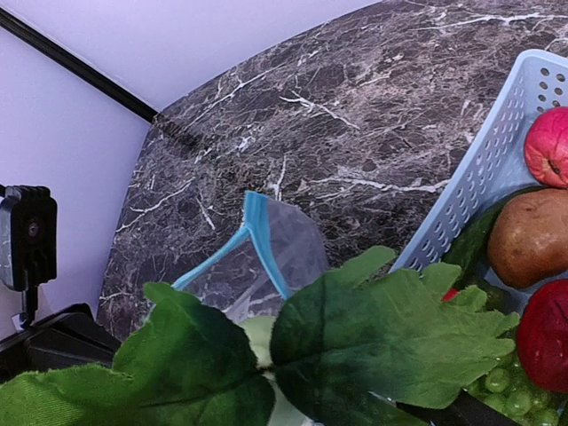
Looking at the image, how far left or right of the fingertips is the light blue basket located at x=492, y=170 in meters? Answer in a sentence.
That's 0.180 m to the right.

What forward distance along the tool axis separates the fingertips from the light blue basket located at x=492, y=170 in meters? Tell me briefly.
0.143 m forward.

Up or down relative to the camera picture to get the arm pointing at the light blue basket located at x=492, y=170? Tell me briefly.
Looks like up.

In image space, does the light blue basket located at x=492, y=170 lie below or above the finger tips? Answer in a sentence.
The light blue basket located at x=492, y=170 appears above the finger tips in the picture.

